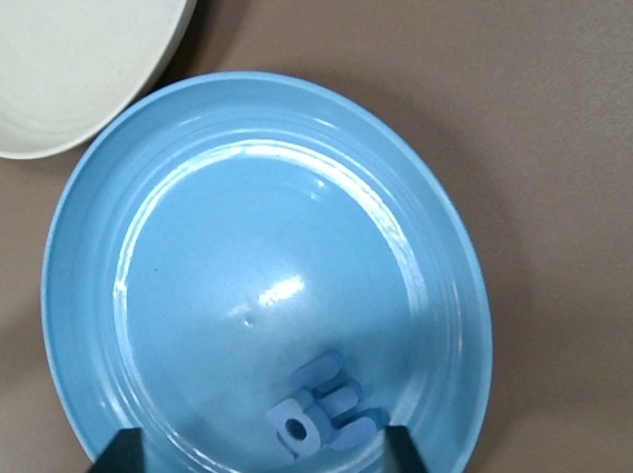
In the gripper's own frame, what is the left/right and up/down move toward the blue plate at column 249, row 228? left 0.9 centimetres, up 6.7 centimetres
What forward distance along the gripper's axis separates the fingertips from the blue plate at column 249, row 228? 5.9 centimetres
